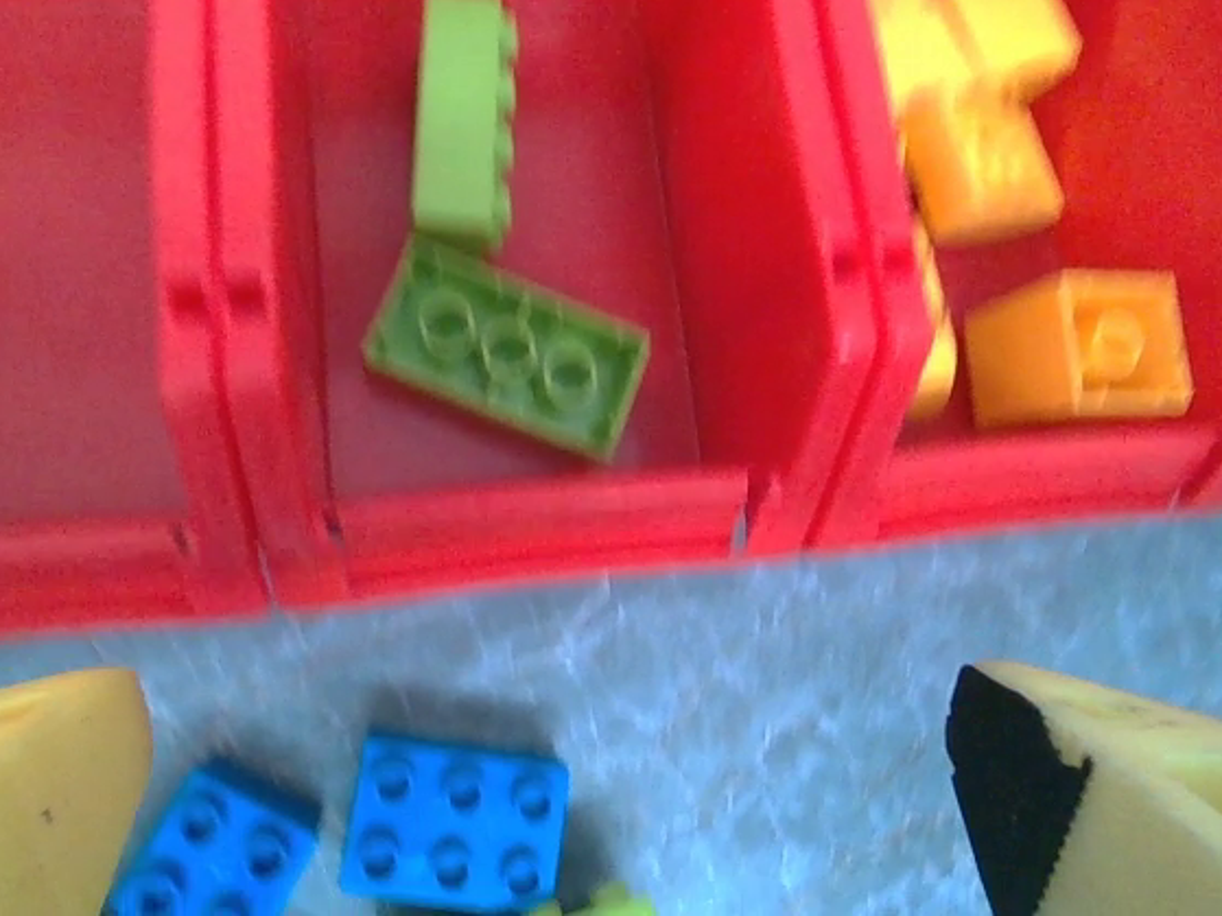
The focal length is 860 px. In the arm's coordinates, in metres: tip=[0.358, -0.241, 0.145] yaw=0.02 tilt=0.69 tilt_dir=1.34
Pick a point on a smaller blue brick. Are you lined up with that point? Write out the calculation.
Smaller blue brick: at (457, 823)
Going straight down, the gripper lands at: (442, 639)
Error right in the picture ≈ 0.002 m
Error up in the picture ≈ -0.039 m
Picture right, in the arm's axes = (cos(yaw), sin(yaw)) = (cos(0.02), sin(0.02)) = (1.000, 0.020)
Picture up, in the arm's axes = (-sin(yaw), cos(yaw)) = (-0.020, 1.000)
Move = error right * picture right + error up * picture up = 0.002 * (1.000, 0.020) + (-0.039) * (-0.020, 1.000) = (0.003, -0.039) m
New position = tip + move = (0.358, -0.241) + (0.003, -0.039) = (0.361, -0.280) m
Length of the move = sqrt(0.003^2 + (-0.039)^2) = 0.039 m
Lined up (within 0.02 m)? 0.039 >= 0.02, so no
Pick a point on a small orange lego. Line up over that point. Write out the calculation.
Small orange lego: at (1078, 346)
Going straight down, the gripper lands at: (442, 639)
Error right in the picture ≈ 0.156 m
Error up in the picture ≈ 0.071 m
Picture right, in the arm's axes = (cos(yaw), sin(yaw)) = (cos(0.02), sin(0.02)) = (1.000, 0.020)
Picture up, in the arm's axes = (-sin(yaw), cos(yaw)) = (-0.020, 1.000)
Move = error right * picture right + error up * picture up = 0.156 * (1.000, 0.020) + 0.071 * (-0.020, 1.000) = (0.155, 0.074) m
New position = tip + move = (0.358, -0.241) + (0.155, 0.074) = (0.513, -0.167) m
Length of the move = sqrt(0.155^2 + 0.074^2) = 0.172 m
Lined up before the move (within 0.02 m)? 0.172 >= 0.02, so no
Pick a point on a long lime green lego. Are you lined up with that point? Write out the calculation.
Long lime green lego: at (473, 335)
Going straight down, the gripper lands at: (442, 639)
Error right in the picture ≈ 0.004 m
Error up in the picture ≈ 0.072 m
Picture right, in the arm's axes = (cos(yaw), sin(yaw)) = (cos(0.02), sin(0.02)) = (1.000, 0.020)
Picture up, in the arm's axes = (-sin(yaw), cos(yaw)) = (-0.020, 1.000)
Move = error right * picture right + error up * picture up = 0.004 * (1.000, 0.020) + 0.072 * (-0.020, 1.000) = (0.003, 0.072) m
New position = tip + move = (0.358, -0.241) + (0.003, 0.072) = (0.361, -0.169) m
Length of the move = sqrt(0.003^2 + 0.072^2) = 0.072 m
Lined up (within 0.02 m)? 0.072 >= 0.02, so no
